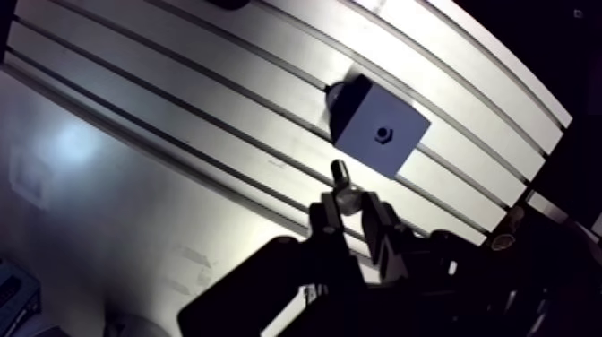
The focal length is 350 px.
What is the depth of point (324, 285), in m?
0.100
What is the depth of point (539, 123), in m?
0.380
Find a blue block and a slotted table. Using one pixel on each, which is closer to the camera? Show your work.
Blue block: at (376, 125), depth ≈ 32.9 cm
Slotted table: at (179, 98), depth ≈ 39.8 cm
Comparison: 32.9 < 39.8
Answer: blue block
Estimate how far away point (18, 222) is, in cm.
48.4
